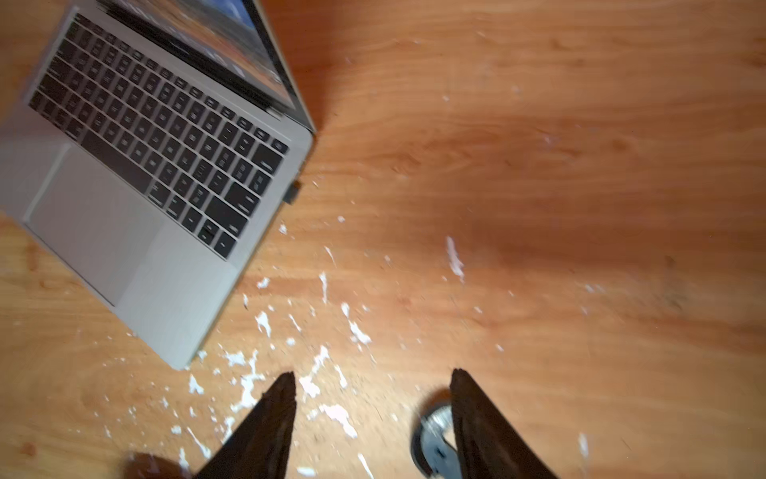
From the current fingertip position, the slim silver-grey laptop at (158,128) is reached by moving 19.9 cm left, 5.9 cm up and 19.3 cm forward.
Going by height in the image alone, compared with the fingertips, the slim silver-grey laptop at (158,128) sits higher.
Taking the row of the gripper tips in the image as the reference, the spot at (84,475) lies below it.
